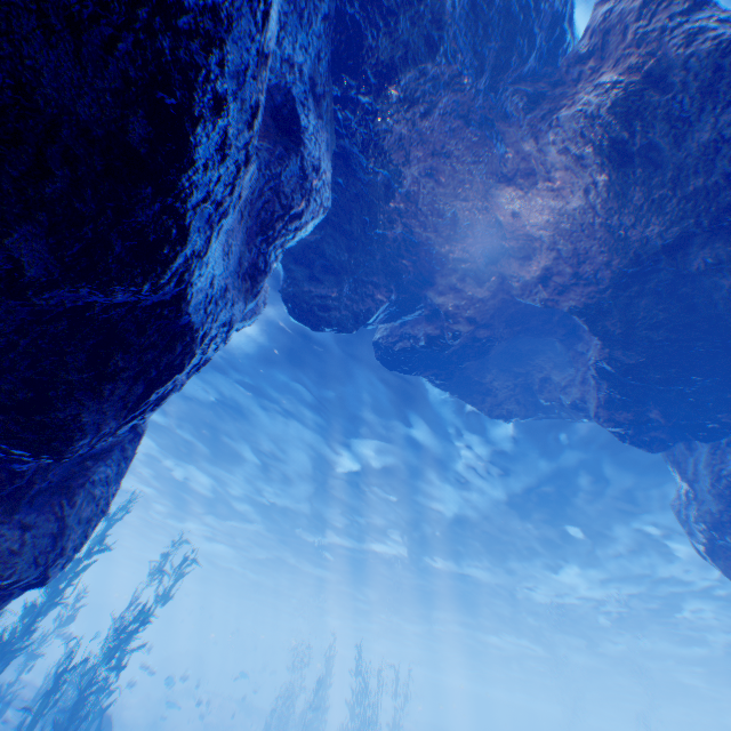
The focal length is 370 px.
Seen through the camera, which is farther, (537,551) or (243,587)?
(243,587)

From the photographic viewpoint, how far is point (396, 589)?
30000 mm

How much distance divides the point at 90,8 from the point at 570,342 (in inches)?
350

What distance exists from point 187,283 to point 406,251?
495cm

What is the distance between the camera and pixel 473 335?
8.04 meters

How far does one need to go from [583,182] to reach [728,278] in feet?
7.37

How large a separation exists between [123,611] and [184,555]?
308 cm

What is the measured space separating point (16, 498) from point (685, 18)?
24.8 ft

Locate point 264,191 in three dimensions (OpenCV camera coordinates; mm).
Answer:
(-1032, -1778, 3730)

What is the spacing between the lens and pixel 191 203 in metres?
2.13

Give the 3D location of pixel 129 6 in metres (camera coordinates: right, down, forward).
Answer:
(-0.92, -1.39, 1.42)

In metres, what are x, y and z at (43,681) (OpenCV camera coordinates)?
(-23.46, 23.05, 26.67)

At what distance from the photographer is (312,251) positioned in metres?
6.80

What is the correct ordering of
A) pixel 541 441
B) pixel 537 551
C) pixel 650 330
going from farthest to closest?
pixel 537 551 > pixel 541 441 > pixel 650 330

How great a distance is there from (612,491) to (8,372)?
666 inches

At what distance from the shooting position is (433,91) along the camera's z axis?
4664mm

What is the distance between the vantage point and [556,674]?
3888cm

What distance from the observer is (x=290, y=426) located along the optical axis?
1575cm

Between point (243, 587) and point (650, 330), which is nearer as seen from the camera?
point (650, 330)

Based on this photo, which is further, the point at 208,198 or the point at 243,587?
the point at 243,587

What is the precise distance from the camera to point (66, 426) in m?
2.41

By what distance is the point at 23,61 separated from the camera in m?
1.33

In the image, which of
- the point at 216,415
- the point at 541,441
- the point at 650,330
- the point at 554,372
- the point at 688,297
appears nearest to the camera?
the point at 688,297
